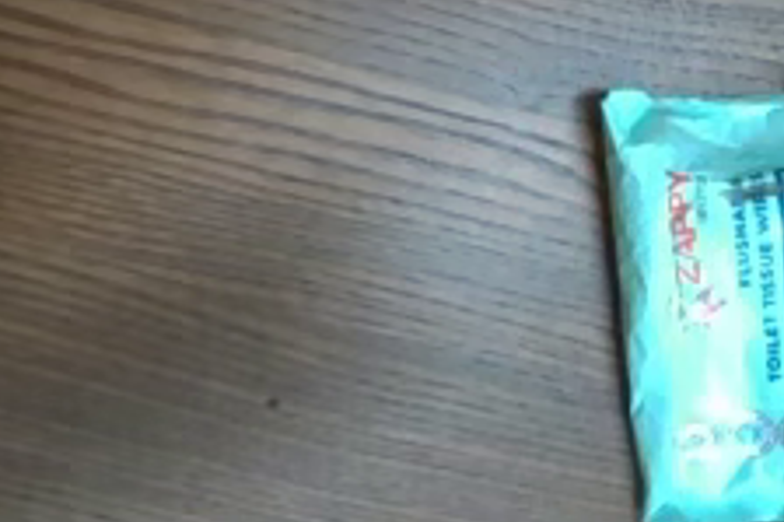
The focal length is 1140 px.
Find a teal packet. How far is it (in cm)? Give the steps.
Location: (743, 176)
Edge pixels: (744, 98), (783, 520)
Span in pixels = √((783 - 744)² + (520 - 98)²) = 424 px
Real span ≈ 11.9 cm
Depth = focal length × real span / span in pixels = 1140 × 11.9 / 424 = 32.0 cm
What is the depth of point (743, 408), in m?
0.315
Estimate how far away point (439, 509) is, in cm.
33.1
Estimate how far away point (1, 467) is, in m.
0.317
